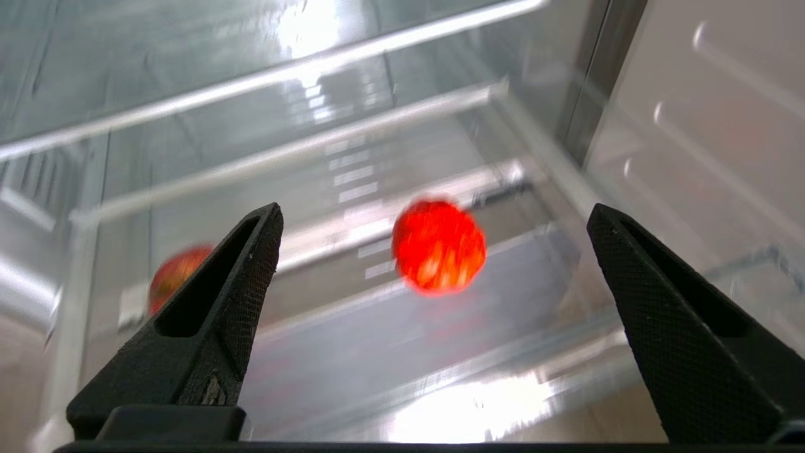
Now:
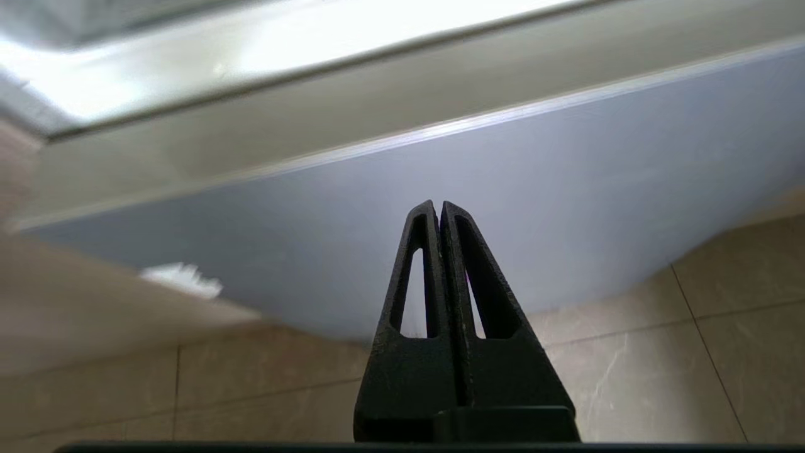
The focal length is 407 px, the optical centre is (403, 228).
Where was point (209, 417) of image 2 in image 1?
out of view
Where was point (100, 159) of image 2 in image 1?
[114, 351]
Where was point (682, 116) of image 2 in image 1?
hidden
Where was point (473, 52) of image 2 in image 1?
[330, 267]
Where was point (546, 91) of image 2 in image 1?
[366, 287]
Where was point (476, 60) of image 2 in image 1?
[331, 272]
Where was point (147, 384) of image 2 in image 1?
out of view
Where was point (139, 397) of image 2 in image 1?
out of view
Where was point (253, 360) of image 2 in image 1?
out of view
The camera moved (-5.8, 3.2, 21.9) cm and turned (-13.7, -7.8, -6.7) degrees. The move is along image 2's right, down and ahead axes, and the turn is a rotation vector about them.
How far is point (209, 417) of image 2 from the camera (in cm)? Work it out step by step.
In image 1: out of view, so can't triangulate
Depth ~ 96.3 cm
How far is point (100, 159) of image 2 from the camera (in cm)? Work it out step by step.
In image 1: (114, 351)
Lens distortion: small
Corrected for the turn = (114, 351) rotated by (13.7, 7.8, 6.7) degrees = (192, 217)
Parallax in x = 192 - 100 = 92 px
Pixels from centre = 192 - 403 = -211 px
Depth = (focal length * move right - pixels from centre * move ahead) / parallax = (407 * (-5.8) - (-211) * 21.9) / 92 = (-2360.6 - (-4620.9)) / 92 = 2260.3 / 92 = 24.6 cm
